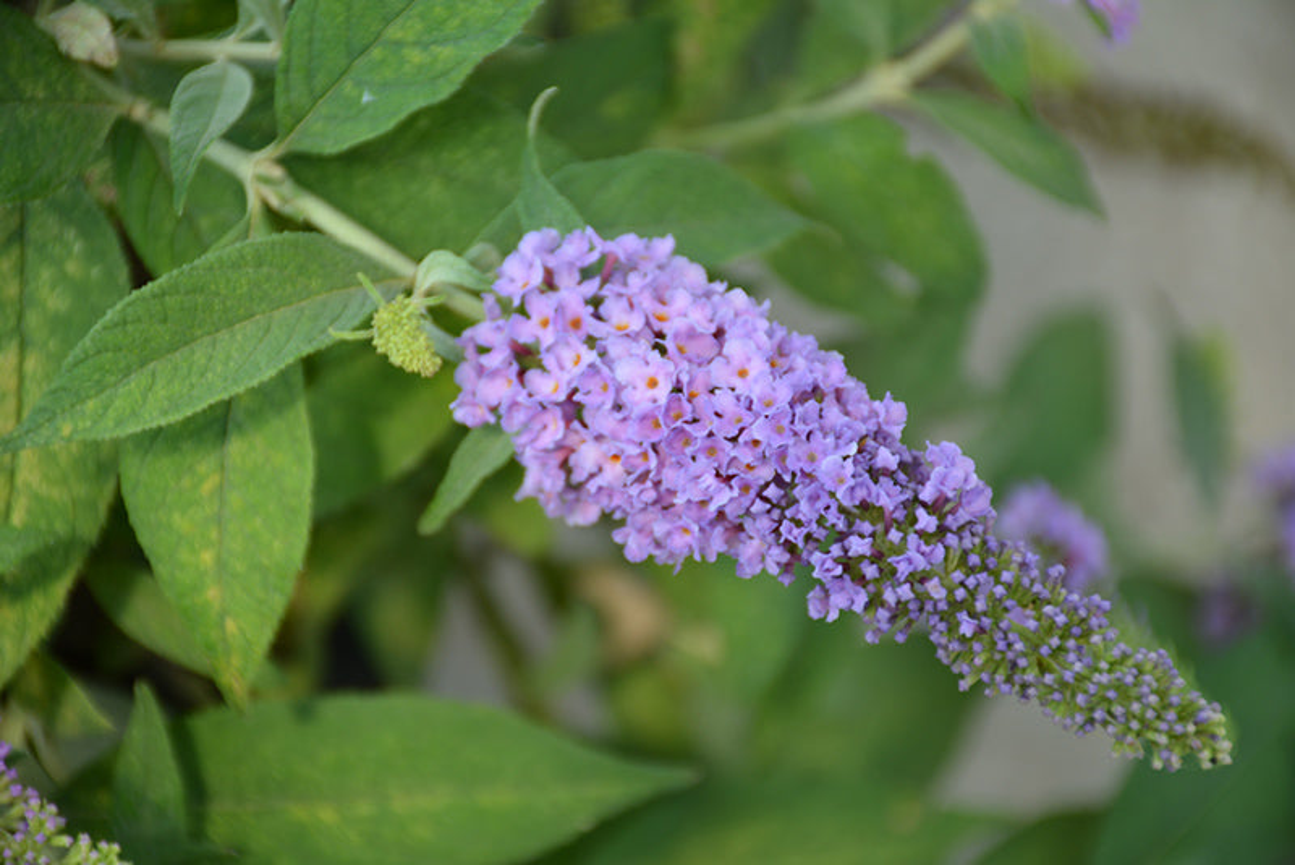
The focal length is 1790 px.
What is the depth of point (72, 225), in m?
0.293
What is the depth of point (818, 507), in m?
0.250
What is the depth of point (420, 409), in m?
0.346
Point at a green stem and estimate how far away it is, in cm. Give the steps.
Position in the image: (293, 200)
Edge pixels: (96, 80), (484, 313)
Size in pixels = √((484 - 96)² + (313 - 80)²) = 453 px
Real size ≈ 7.2 cm
Distance = focal length · real size / size in pixels = 1790 · 7.2 / 453 = 28.5 cm
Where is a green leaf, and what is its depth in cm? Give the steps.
Position in the image: (225, 517)
Edge pixels: (222, 689), (235, 397)
Size in pixels = √((235 - 222)² + (689 - 397)²) = 292 px
Real size ≈ 4.6 cm
Distance = focal length · real size / size in pixels = 1790 · 4.6 / 292 = 28.2 cm
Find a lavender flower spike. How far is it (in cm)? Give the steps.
Position in the image: (790, 481)
Edge pixels: (486, 300), (1224, 747)
Size in pixels = √((1224 - 486)² + (747 - 300)²) = 863 px
Real size ≈ 12.3 cm
Distance = focal length · real size / size in pixels = 1790 · 12.3 / 863 = 25.5 cm
